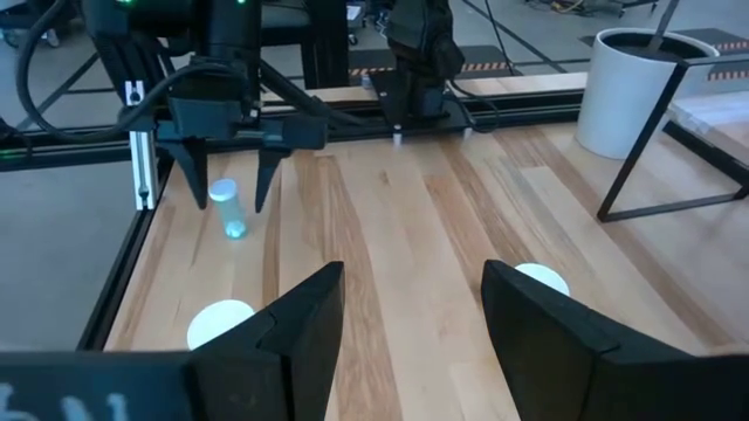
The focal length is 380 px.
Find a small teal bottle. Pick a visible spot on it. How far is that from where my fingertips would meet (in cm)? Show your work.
Where the fingertips would meet: at (415, 276), depth ≈ 10.9 cm
Small teal bottle: at (222, 192), depth ≈ 36.7 cm
Forward = object depth - fingertip depth = 36.7 - 10.9 = 25.8 cm
Right of the fingertips ≈ -16.2 cm
Down from the fingertips ≈ -3.7 cm
Distance = √(forward² + right² + down²) = √(25.8² + (-16.2)² + (-3.7)²) = 30.7 cm
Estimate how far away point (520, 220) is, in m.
0.428
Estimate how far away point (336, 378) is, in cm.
29.4
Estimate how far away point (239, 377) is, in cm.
4.4
